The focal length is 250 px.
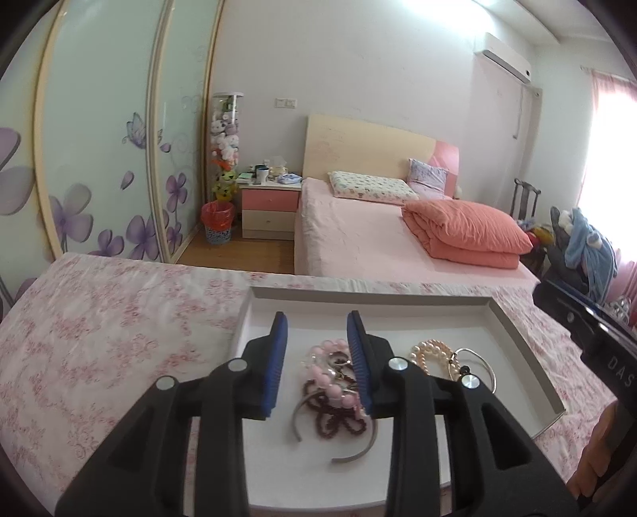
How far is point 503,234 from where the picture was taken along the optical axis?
3.354ft

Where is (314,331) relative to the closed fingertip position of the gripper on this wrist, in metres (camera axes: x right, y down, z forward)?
(-0.003, 0.041, 0.121)

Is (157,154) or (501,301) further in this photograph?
(157,154)

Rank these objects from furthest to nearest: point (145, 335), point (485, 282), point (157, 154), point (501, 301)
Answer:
point (157, 154) → point (485, 282) → point (501, 301) → point (145, 335)

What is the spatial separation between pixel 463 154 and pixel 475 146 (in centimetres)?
20.1

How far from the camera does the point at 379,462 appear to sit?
0.441ft

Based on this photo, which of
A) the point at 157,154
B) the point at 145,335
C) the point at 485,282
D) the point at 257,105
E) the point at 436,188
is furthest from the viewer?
the point at 436,188

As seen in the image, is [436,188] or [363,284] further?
[436,188]

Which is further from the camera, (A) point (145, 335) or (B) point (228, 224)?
(B) point (228, 224)

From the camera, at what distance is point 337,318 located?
0.874 ft

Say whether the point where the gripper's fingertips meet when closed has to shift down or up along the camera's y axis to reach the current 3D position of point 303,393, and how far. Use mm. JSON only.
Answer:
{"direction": "down", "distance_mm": 80}

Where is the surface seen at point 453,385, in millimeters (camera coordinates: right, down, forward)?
(45, 42, 64)

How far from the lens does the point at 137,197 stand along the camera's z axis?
40.27 inches

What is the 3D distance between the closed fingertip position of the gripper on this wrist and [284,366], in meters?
0.106

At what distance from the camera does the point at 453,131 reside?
1.917 m

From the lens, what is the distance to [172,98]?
1.093 meters

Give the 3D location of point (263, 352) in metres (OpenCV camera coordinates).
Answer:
(-0.021, 0.036, 0.090)

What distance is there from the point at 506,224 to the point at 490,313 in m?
1.153

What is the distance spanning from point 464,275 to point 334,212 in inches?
31.89

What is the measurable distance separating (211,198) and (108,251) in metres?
1.242

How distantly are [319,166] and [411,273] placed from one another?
1.355 metres

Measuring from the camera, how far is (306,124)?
1855 mm

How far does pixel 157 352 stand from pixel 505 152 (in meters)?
3.271

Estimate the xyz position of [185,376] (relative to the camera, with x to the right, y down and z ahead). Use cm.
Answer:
(-12.0, 10.6, 18.1)

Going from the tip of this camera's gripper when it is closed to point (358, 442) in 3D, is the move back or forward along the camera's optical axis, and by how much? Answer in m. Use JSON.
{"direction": "forward", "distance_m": 0.019}

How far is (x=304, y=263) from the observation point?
1.112 metres

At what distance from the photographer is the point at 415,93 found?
172.6cm
